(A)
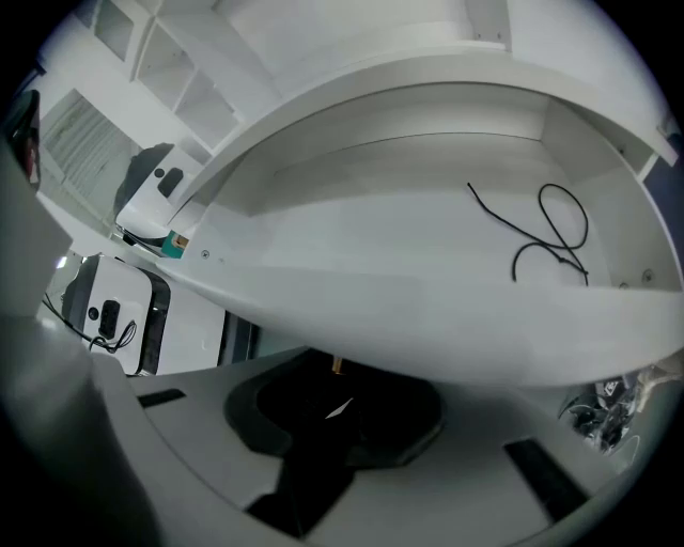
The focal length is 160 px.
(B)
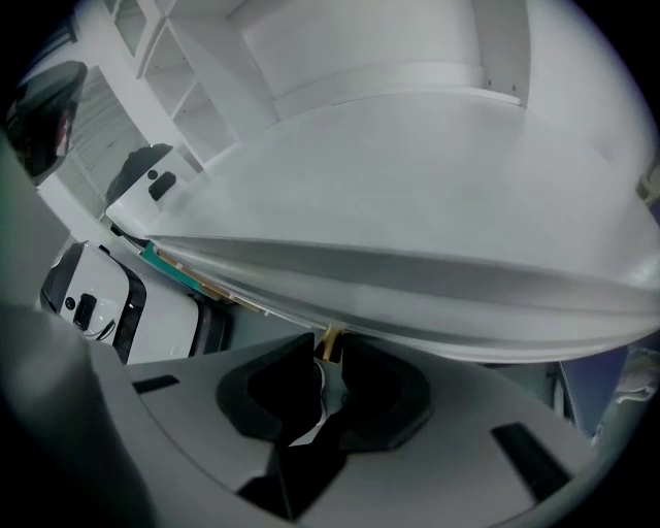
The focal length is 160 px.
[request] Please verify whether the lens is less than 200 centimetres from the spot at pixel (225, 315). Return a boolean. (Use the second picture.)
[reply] True
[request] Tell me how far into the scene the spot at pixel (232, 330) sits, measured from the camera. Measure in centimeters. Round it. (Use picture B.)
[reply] About 96 centimetres.
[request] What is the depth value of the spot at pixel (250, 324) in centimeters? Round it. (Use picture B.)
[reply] Roughly 95 centimetres from the viewpoint.
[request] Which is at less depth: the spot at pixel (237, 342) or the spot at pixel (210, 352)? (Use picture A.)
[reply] The spot at pixel (210, 352), I think.
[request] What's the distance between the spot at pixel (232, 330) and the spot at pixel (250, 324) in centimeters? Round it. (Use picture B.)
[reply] Estimated: 17 centimetres.
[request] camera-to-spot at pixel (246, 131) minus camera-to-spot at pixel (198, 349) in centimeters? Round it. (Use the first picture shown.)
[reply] Approximately -55 centimetres.
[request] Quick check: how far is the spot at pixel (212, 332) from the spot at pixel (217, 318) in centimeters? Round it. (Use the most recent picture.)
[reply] I'd say 10 centimetres.
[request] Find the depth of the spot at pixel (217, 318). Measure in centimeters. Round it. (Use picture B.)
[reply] Maybe 89 centimetres.
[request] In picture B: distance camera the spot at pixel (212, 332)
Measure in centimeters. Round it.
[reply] Approximately 82 centimetres.
